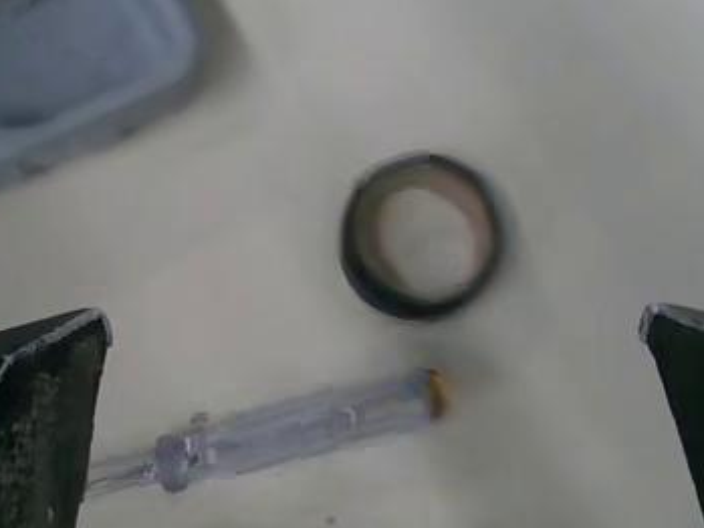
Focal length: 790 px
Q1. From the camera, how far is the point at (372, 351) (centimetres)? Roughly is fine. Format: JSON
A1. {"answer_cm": 20}

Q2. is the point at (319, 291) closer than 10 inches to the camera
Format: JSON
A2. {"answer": true}

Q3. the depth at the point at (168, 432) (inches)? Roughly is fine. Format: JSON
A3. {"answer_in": 7}

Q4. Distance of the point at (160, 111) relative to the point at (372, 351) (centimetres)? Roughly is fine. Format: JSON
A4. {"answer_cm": 9}

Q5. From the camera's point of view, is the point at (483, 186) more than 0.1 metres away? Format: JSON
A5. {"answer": true}

